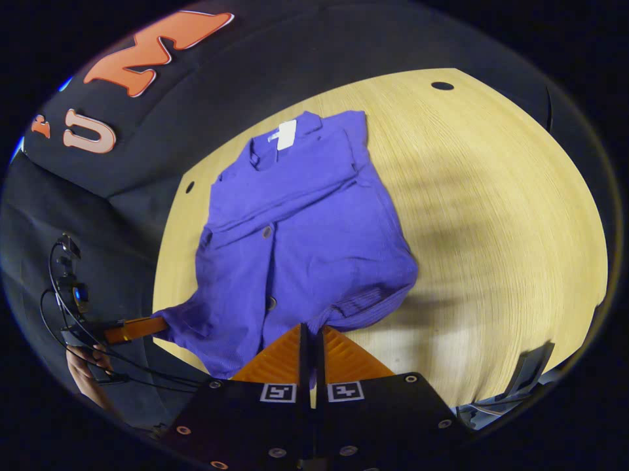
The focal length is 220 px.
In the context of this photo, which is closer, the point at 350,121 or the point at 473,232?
the point at 473,232

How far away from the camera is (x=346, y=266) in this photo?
24.3 cm

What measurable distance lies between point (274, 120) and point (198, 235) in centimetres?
41.7

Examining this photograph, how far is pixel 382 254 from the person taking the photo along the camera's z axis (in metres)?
0.229

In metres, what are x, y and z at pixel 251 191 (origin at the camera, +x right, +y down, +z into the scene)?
(-0.117, -0.093, 0.369)

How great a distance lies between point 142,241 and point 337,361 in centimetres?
120.6

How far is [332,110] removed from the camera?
0.400 m

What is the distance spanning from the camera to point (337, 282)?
0.790 ft

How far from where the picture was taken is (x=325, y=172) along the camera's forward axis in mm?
302

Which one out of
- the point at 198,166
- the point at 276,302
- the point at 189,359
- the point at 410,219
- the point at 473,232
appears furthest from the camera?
the point at 198,166

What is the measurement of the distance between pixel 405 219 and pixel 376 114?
10.44 inches

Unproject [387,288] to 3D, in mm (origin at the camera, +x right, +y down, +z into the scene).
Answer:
(79, 64, 208)

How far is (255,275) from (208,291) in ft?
0.459

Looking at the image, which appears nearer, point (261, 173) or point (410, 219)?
point (410, 219)

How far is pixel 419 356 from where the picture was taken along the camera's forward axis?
166 millimetres

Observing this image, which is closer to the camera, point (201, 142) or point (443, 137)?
point (443, 137)

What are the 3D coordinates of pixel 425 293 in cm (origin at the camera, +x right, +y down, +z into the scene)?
(12.0, 6.9, 19.4)

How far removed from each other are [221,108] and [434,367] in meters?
0.743

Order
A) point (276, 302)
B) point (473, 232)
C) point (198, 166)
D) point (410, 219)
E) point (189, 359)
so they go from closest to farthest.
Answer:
point (473, 232) → point (410, 219) → point (276, 302) → point (189, 359) → point (198, 166)

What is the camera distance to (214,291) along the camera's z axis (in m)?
0.338

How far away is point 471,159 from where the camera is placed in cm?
21.4

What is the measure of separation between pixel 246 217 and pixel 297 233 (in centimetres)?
10.8

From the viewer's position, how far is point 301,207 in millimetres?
303
